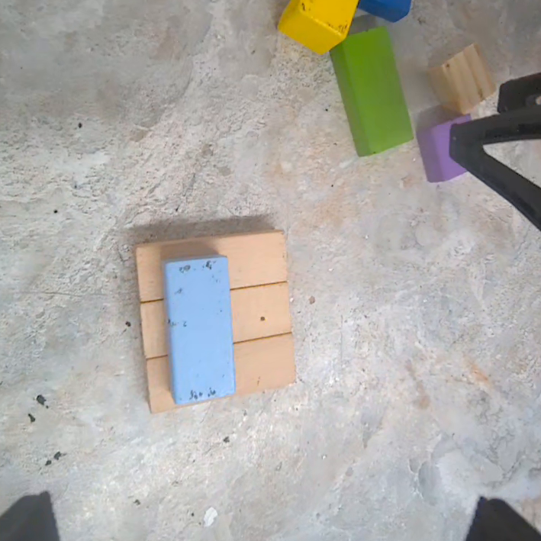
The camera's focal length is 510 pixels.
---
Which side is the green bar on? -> Right.
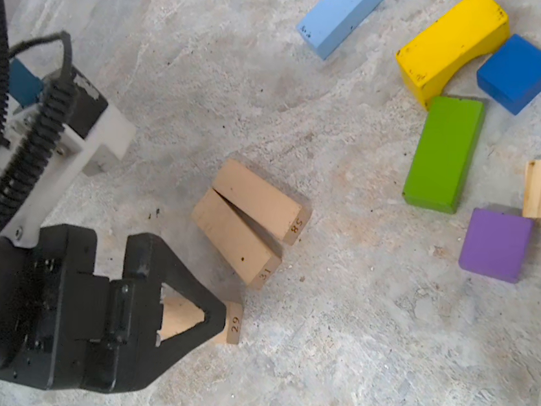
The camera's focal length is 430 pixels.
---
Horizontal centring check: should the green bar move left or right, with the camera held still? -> Left.
